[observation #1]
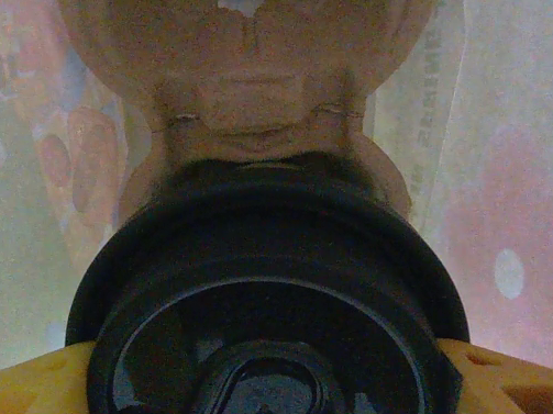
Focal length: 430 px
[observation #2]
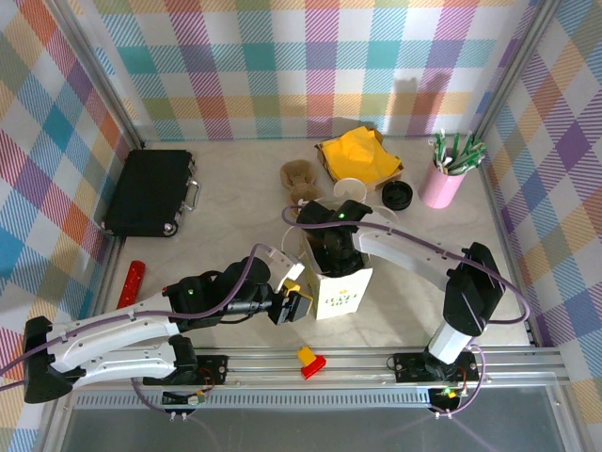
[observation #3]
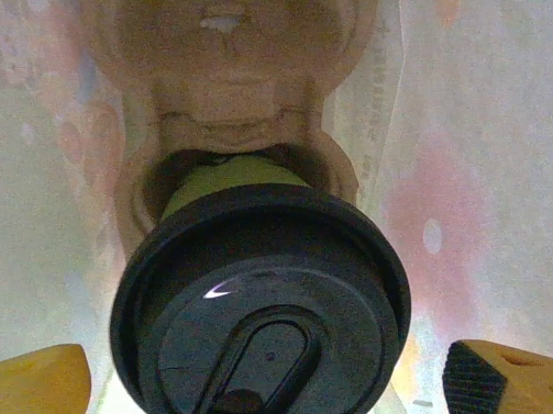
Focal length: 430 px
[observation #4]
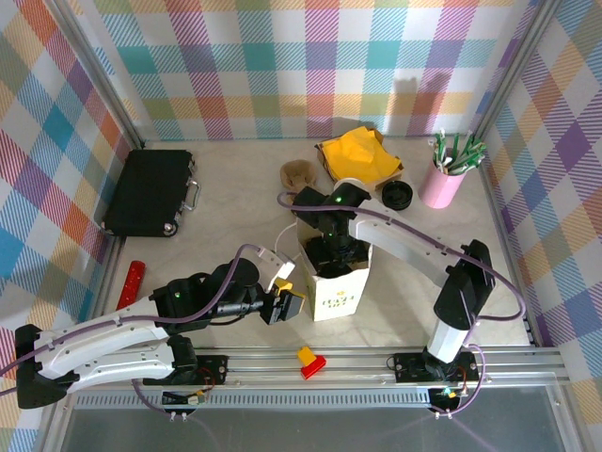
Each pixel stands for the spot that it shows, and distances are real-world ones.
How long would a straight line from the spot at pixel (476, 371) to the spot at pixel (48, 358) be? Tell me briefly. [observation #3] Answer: About 8.1cm.
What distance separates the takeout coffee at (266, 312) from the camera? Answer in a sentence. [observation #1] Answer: The camera is 7.0cm from the takeout coffee at (266, 312).
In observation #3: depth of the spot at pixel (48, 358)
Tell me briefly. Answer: 8.0cm or so.
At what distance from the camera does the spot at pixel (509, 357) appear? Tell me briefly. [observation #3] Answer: 8.3cm or so.
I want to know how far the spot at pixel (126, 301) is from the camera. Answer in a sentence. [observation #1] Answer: I'd say 6.9cm.
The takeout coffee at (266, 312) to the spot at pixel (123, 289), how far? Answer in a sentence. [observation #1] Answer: That's roughly 2.6cm.
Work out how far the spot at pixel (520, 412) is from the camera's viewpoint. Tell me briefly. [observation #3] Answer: 7.0cm or so.
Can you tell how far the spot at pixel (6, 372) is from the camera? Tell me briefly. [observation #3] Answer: Approximately 7.5cm.
